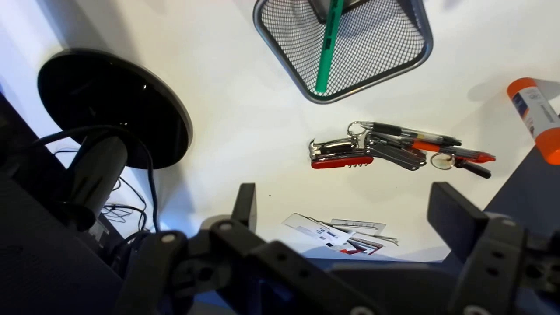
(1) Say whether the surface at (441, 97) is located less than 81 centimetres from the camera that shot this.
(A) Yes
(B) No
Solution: A
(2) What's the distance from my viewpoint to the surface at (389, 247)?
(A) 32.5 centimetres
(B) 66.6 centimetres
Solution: B
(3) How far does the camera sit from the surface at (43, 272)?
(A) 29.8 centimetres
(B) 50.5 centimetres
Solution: A
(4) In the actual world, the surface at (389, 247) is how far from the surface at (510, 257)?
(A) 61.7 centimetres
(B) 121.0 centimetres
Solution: A
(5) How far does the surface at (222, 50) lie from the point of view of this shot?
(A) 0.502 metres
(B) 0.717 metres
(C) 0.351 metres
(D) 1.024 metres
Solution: C
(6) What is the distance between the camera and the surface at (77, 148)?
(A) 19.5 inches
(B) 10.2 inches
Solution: A
